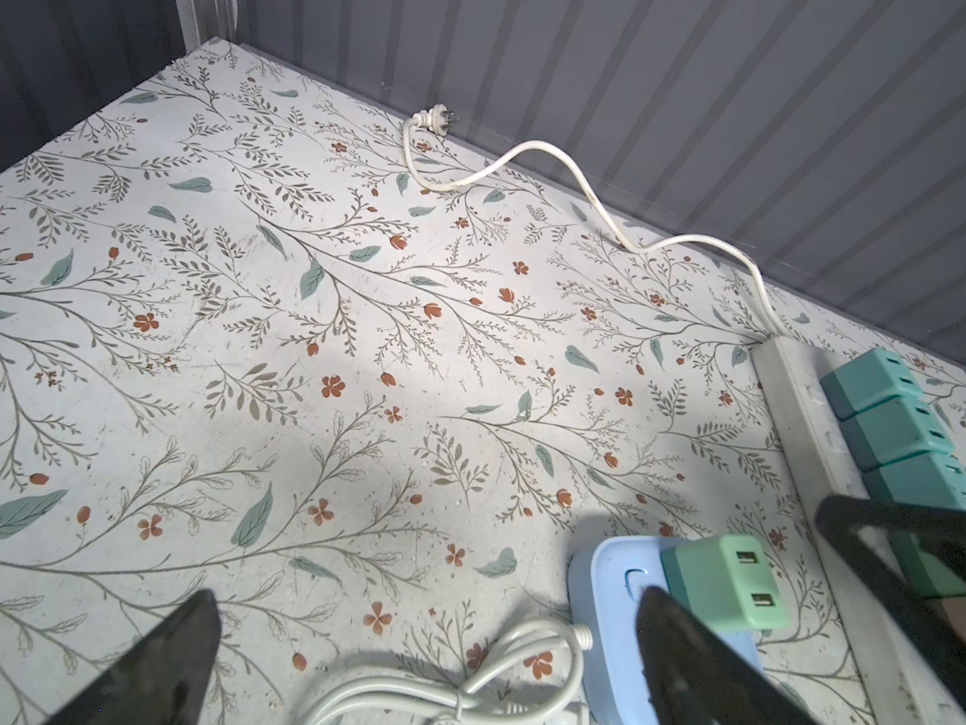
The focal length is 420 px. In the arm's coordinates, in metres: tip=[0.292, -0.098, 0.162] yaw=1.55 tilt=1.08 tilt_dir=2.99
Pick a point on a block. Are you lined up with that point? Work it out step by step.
Block: at (716, 585)
Going straight down, the gripper lands at: (351, 651)
Error right in the image ≈ 0.175 m
Error up in the image ≈ 0.024 m
Image right, in the arm's axes = (cos(yaw), sin(yaw)) = (cos(1.55), sin(1.55)) = (0.021, 1.000)
Image up, in the arm's axes = (-sin(yaw), cos(yaw)) = (-1.000, 0.021)
Move = error right · image right + error up · image up = 0.175 · (0.021, 1.000) + 0.024 · (-1.000, 0.021) = (-0.020, 0.176) m
Goal = tip + move = (0.292, -0.098) + (-0.020, 0.176) = (0.272, 0.078) m
Distance to move = √((-0.020)² + 0.176²) = 0.177 m
Lined up (within 0.02 m)? 0.177 ≥ 0.02, so no
